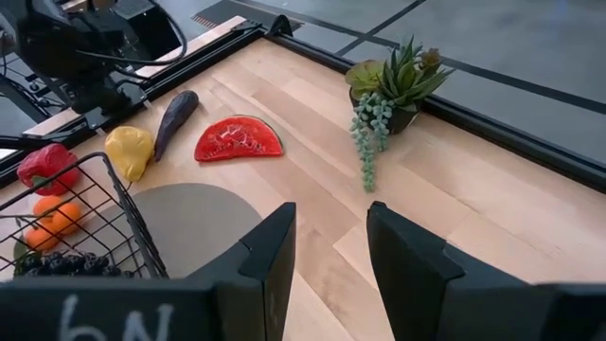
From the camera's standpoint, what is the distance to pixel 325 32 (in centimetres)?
256.6

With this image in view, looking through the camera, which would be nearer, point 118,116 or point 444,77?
point 444,77

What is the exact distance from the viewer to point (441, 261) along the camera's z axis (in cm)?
6.6

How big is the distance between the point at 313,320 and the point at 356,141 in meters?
0.239

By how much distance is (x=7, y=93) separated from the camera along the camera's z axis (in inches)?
82.26

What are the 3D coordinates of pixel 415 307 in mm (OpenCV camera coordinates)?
(26, 33, 72)

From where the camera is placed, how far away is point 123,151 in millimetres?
500

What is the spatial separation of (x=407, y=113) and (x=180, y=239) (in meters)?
0.349

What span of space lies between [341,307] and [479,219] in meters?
0.183

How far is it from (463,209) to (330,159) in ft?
0.607

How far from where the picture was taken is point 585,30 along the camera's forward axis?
184.3cm

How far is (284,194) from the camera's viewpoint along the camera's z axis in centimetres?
42.4

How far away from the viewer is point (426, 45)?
2.112 meters

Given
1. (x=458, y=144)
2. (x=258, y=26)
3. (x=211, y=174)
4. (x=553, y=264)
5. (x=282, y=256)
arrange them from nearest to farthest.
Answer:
(x=282, y=256) → (x=553, y=264) → (x=458, y=144) → (x=211, y=174) → (x=258, y=26)

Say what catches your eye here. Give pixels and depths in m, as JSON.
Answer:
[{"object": "eggplant", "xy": [175, 112], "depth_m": 0.580}]

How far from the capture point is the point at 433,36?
7.140 ft

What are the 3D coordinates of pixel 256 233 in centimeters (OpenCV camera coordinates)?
(-1.3, 1.7, 8.2)

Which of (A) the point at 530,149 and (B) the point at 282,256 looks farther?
(A) the point at 530,149
